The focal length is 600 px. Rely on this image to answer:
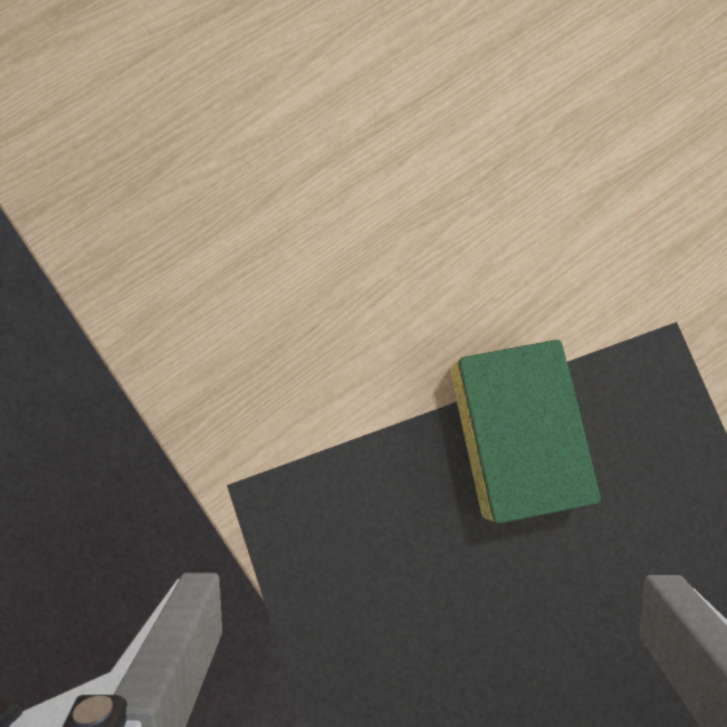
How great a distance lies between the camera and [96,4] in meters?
0.449

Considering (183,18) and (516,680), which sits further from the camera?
(183,18)

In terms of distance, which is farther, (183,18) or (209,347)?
(183,18)

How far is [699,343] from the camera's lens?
42.5 centimetres

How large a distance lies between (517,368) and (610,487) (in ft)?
0.361

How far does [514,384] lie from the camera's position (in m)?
0.379

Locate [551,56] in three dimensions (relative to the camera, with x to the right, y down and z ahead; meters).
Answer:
(0.143, -0.234, 0.457)

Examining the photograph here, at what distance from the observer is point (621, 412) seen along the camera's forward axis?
0.415m

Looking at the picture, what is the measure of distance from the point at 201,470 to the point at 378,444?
119 millimetres

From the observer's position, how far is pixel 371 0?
0.458m

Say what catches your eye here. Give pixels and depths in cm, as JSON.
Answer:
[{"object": "sponge", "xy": [523, 431], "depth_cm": 37.5}]

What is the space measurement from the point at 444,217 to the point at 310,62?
0.155 m

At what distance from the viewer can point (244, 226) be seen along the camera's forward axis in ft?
1.398

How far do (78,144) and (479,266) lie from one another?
0.301 metres

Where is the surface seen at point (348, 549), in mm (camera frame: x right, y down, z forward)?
(-10, 122, 394)

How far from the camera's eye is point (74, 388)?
121.7 centimetres

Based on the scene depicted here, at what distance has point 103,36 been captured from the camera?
0.445 metres
